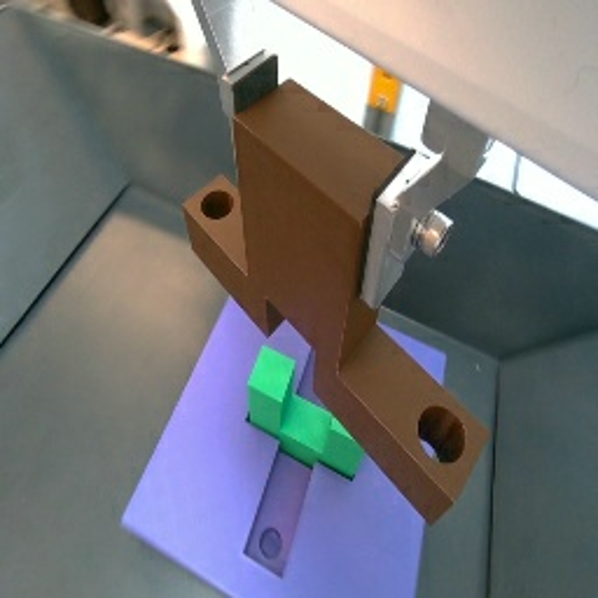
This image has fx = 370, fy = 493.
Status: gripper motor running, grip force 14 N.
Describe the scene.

A gripper holds a brown part above a purple board lying in a grey bin. A green stepped piece sits in the board, next to a slot with a round feature at its end. The area beyond the bin is bright and blurry.

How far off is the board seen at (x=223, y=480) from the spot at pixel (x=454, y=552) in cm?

22.7cm

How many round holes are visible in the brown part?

Two round holes are visible in the brown part.

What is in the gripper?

The gripper is holding a brown block-like part with a flat arm on each side.

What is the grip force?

The grip force is 14 N.

